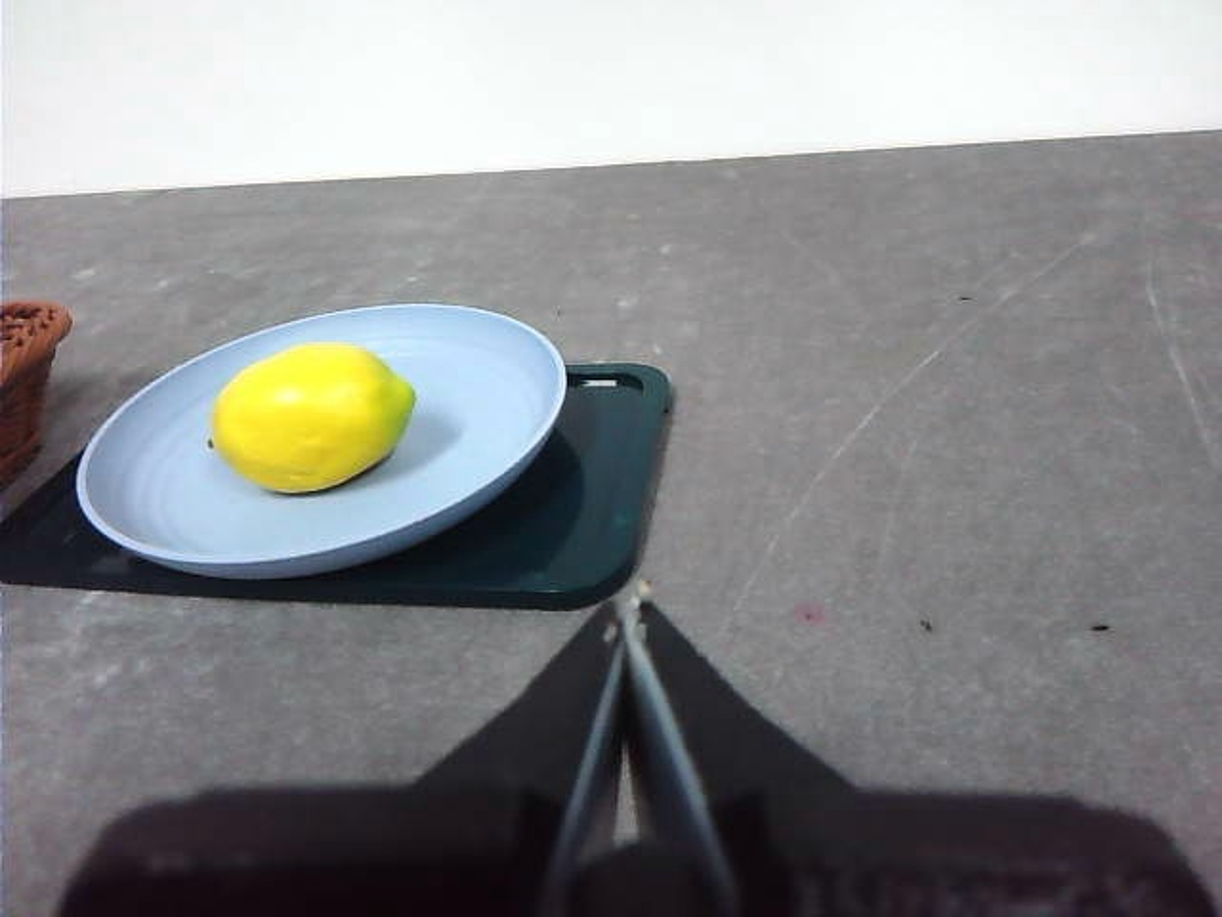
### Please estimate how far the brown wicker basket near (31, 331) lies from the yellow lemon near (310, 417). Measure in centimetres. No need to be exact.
17

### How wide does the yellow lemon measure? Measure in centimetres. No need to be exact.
7

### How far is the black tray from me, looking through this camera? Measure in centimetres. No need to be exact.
32

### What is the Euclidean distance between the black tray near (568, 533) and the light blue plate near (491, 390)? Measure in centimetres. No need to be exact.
10

